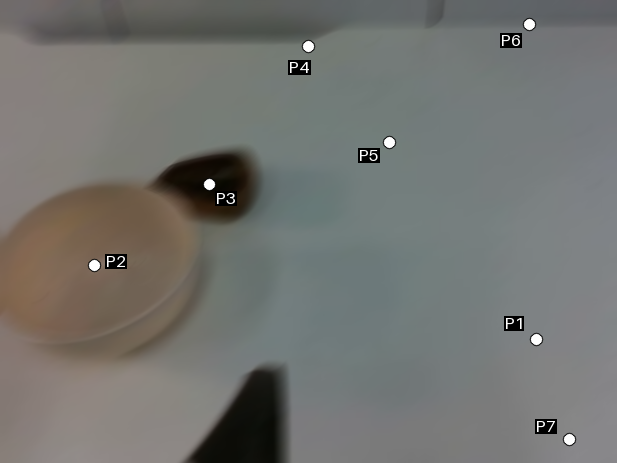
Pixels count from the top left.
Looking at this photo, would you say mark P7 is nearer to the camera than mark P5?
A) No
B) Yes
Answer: B)
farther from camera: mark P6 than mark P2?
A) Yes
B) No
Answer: A)
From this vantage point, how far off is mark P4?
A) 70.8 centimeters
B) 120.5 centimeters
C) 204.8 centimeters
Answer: A)
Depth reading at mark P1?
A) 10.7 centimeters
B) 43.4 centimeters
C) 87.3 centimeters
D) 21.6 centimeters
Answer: B)
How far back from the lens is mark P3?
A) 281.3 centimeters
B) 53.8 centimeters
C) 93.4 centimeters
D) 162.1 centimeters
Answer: B)
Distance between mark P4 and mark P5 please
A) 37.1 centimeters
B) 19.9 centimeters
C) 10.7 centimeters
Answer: B)
